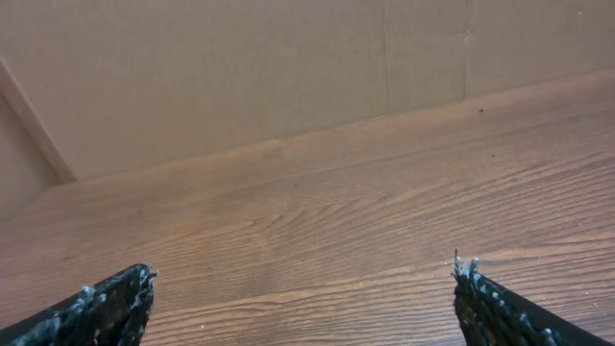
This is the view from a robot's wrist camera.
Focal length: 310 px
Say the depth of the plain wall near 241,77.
57.5 centimeters
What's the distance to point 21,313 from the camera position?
35.4 centimeters
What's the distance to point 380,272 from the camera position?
29.9 centimeters
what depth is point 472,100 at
58.8 centimeters
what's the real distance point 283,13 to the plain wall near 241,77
13.3 centimeters
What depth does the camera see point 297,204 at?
42.1 centimeters
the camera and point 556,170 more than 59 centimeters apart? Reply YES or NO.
NO
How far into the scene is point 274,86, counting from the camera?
58.6 centimeters
